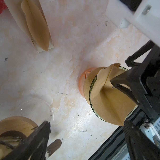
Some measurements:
**Question:** How far away does the filter stand near column 45, row 45 sit from the point where this was shot?
**Answer:** 10.0 inches.

**Question:** Give the horizontal offset in the image from the fingertips to the filter stand near column 45, row 45.
**Answer:** Left by 4.4 inches.

